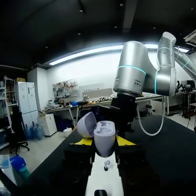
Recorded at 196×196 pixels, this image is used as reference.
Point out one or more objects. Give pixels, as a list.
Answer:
- lavender earbud case [103, 135]

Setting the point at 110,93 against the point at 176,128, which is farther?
the point at 110,93

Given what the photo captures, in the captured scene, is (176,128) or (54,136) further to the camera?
(54,136)

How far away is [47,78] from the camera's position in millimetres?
3606

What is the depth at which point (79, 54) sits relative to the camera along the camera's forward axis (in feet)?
9.39

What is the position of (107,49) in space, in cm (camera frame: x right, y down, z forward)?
(30.0, -162.4, 273.8)

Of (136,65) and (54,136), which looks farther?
(54,136)

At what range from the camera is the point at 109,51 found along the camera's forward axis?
10.130ft

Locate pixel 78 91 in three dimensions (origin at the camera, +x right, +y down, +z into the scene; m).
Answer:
(-0.716, -0.240, 3.303)

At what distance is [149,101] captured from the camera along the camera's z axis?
9.320 ft

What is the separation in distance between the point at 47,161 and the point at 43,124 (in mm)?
2500

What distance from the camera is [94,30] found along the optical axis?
2.50 meters

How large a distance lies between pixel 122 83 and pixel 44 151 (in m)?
2.15

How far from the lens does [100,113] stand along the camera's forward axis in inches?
10.32

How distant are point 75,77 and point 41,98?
160.7cm

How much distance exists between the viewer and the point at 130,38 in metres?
2.48

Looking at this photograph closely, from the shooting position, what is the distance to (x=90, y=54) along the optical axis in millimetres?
3189

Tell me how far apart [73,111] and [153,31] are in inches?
164.64
